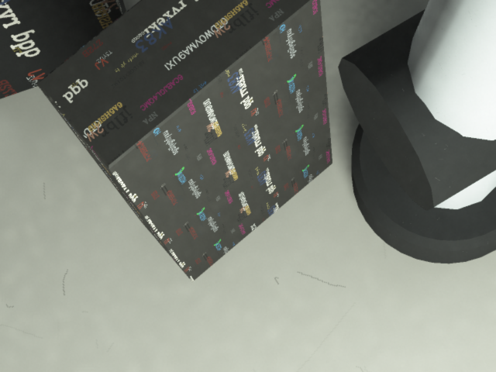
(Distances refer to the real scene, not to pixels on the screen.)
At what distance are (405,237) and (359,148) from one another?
0.161ft

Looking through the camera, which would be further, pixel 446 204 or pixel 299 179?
pixel 299 179

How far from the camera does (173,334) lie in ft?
1.741

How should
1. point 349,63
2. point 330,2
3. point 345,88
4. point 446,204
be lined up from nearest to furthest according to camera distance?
point 349,63
point 345,88
point 446,204
point 330,2

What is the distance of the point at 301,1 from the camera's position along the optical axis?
1.208ft

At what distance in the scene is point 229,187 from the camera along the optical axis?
462 millimetres

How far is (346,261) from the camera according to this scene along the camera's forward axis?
0.533 meters

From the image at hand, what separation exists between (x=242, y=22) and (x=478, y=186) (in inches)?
6.23

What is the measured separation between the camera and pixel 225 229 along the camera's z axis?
19.89 inches

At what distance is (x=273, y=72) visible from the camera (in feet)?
1.293

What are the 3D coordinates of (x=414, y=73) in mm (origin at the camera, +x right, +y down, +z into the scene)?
(61, -41, 385)

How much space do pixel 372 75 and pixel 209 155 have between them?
7.1cm

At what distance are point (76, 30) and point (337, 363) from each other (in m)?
0.212

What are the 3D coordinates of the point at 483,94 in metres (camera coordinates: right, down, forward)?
(0.076, -0.029, 0.338)

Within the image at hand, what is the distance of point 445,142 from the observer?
1.283ft

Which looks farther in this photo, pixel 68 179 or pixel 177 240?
pixel 68 179

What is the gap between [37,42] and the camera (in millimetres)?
533
